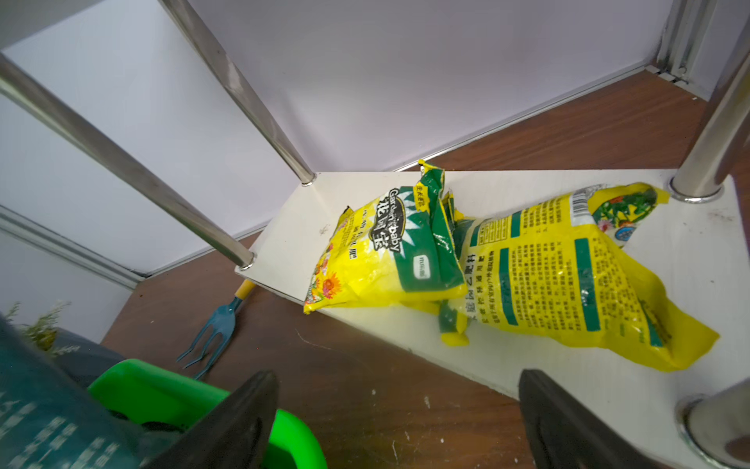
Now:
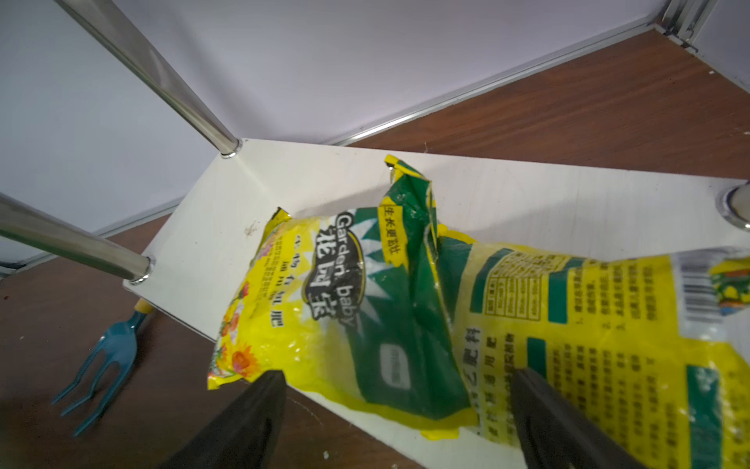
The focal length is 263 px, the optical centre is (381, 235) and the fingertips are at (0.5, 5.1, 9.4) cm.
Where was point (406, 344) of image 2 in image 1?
[428, 252]
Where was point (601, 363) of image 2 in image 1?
[536, 251]
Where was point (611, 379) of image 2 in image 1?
[540, 258]
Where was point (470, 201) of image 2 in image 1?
[482, 199]
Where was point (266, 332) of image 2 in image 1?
[346, 262]
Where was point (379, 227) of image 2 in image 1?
[414, 195]
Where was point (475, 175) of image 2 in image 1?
[486, 182]
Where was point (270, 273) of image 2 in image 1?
[347, 234]
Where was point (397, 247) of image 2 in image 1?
[423, 203]
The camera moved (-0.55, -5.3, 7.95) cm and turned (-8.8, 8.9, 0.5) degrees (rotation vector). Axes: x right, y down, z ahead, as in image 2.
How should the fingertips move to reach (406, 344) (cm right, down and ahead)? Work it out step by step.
Same point in image 1: (428, 252)
Lens distortion: small
With the camera's turn undone = (428, 252) rotated by (8.8, -8.9, -0.5) degrees = (387, 211)
Shift in y = 211 − 344 = -133 px
Pixels from centre = 211 − 235 = -24 px
Depth = (focal length × move down − pixels from centre × move ahead) ÷ shift = (263 × (-5.3) − (-24) × 7.95) ÷ (-133) = (-1393.9 − (-190.8)) ÷ (-133) = -1203.1 ÷ (-133) = 9.0 cm
Right of the camera ≈ 0.9 cm
Down from the camera ≈ 3.5 cm
From the fingertips = (right, down, depth) − fingertips = (0.9, 3.5, 9.0) − (0.5, 5.1, 9.4) = (0.4, -1.6, -0.4) cm
Would the fingertips close on that exact spot? maybe
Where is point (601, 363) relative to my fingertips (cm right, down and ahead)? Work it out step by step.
Same point in image 1: (536, 251)
Lens distortion: small
With the camera's turn undone = (536, 251) rotated by (8.8, -8.9, -0.5) degrees = (485, 210)
Shift in y = 210 − 363 = -153 px
Pixels from centre = 210 − 235 = -25 px
Depth = (focal length × move down − pixels from centre × move ahead) ÷ shift = (263 × (-5.3) − (-25) × 7.95) ÷ (-153) = (-1393.9 − (-198.75)) ÷ (-153) = -1195.15 ÷ (-153) = 7.8 cm
Right of the camera ≈ 6.5 cm
Down from the camera ≈ 3.6 cm
From the fingertips = (right, down, depth) − fingertips = (6.5, 3.6, 7.8) − (0.5, 5.1, 9.4) = (6.0, -1.5, -1.6) cm
Would the fingertips close on that exact spot? no
